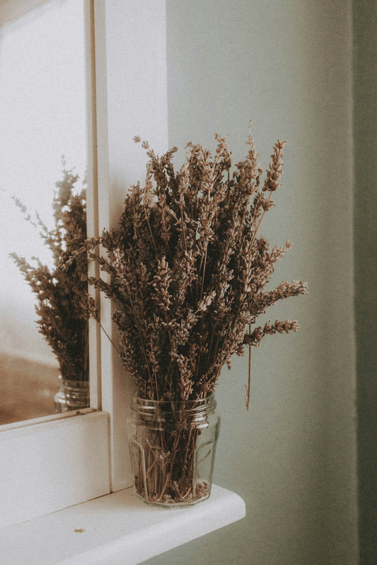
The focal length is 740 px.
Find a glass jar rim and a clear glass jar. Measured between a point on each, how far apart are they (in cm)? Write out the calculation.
Glass jar rim: pixel (173, 403), depth ≈ 68.4 cm
Clear glass jar: pixel (173, 449), depth ≈ 68.5 cm
Offset across the image ≈ 4.2 cm
Depth offset = 68.5 − 68.4 = 0.1 cm
Straight-line distance = √(offset across the image² + depth offset²) = √(4.2² + 0.1²) = 4.2 cm
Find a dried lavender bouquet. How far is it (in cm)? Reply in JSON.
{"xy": [191, 287], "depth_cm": 69.4}
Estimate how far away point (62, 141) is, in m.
0.739
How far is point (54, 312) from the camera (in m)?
0.735
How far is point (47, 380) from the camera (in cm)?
72.2
